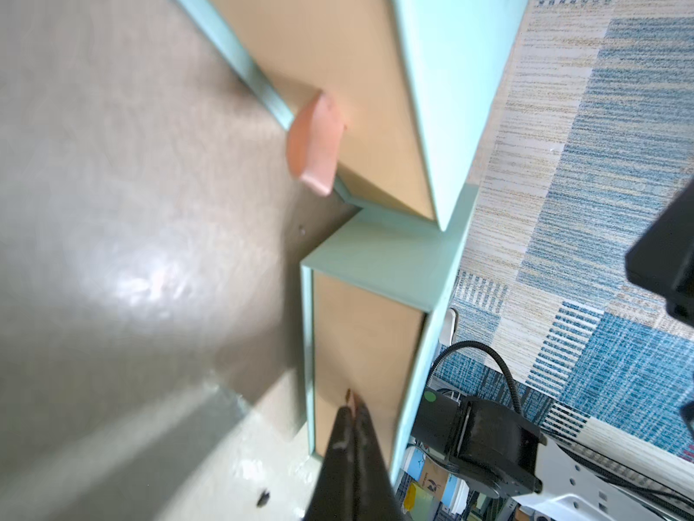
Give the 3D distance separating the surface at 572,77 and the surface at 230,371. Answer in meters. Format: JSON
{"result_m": 0.57}

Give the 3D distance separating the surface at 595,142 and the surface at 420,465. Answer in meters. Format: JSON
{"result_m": 0.71}

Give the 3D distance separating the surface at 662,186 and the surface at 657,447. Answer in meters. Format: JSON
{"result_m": 0.44}

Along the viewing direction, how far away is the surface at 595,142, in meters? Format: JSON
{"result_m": 0.43}

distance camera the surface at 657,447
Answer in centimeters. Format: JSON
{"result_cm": 51}

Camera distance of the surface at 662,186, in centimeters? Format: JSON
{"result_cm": 40}

